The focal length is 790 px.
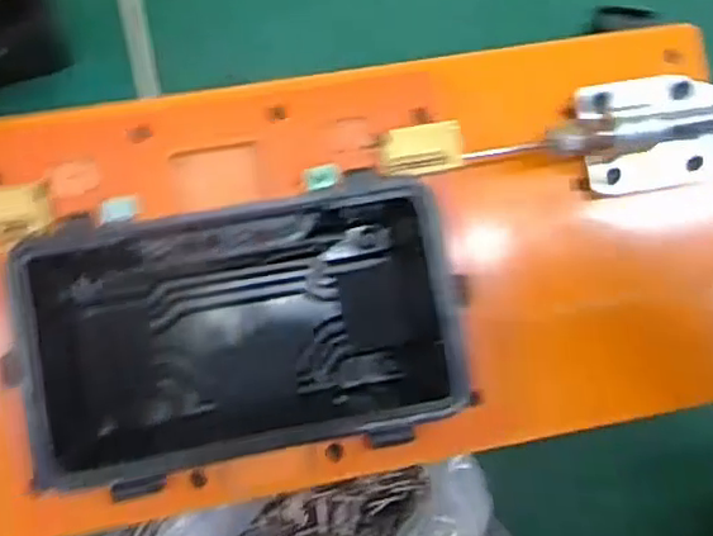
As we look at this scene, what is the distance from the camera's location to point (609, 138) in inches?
13.09

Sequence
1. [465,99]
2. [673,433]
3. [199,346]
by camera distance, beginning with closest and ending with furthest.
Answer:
[465,99] < [199,346] < [673,433]

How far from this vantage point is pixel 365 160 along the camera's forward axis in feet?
1.06

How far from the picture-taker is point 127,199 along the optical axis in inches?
12.39

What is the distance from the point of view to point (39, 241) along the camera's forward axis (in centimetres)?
30.5

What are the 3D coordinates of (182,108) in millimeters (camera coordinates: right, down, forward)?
(-72, -66, 323)

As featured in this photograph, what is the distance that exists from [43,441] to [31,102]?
0.21 m

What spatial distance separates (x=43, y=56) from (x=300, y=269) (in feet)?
0.53

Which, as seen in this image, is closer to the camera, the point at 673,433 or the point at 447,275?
the point at 447,275

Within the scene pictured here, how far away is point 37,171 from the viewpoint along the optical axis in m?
0.32

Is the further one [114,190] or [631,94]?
[631,94]

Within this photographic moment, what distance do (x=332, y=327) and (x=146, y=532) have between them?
0.14 metres

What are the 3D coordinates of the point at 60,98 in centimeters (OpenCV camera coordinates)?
(-16.5, -9.4, 43.2)

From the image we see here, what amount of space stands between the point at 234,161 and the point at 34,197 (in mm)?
80

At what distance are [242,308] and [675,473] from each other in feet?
0.83

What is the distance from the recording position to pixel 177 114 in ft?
1.06

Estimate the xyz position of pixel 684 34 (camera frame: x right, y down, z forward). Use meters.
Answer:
(0.156, -0.111, 0.371)

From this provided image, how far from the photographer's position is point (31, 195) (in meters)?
0.31

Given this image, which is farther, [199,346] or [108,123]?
[199,346]

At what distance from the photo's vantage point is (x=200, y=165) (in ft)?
1.06

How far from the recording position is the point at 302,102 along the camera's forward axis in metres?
0.33

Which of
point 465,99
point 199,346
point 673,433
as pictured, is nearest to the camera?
point 465,99

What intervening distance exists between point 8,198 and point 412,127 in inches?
6.44
